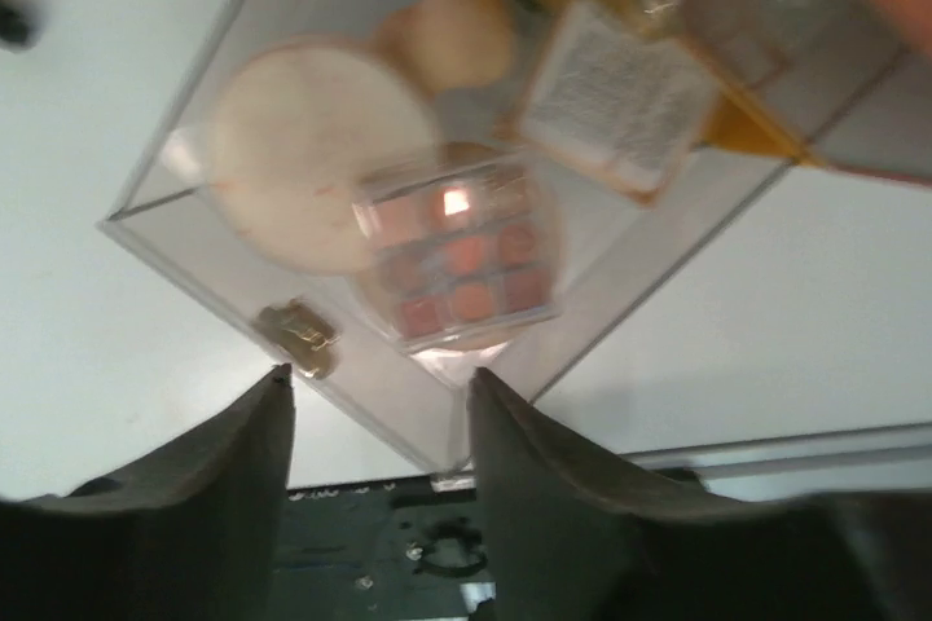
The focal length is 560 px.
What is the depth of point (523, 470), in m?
0.087
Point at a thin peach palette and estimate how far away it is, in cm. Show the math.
Pixel: (453, 225)
Opposite edges: (377, 273), (543, 234)
Apparent span = √((543 − 377)² + (273 − 234)²) = 171 px
True span ≈ 6.4 cm
Distance = focal length × true span ÷ apparent span = 560 × 6.4 ÷ 171 = 21.0 cm
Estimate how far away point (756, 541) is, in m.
0.039
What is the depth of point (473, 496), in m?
0.369
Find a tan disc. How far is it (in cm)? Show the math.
Pixel: (320, 119)
Opposite edges: (252, 243), (376, 60)
Apparent span = √((376 − 252)² + (243 − 60)²) = 221 px
True span ≈ 7.5 cm
Distance = focal length × true span ÷ apparent span = 560 × 7.5 ÷ 221 = 19.0 cm
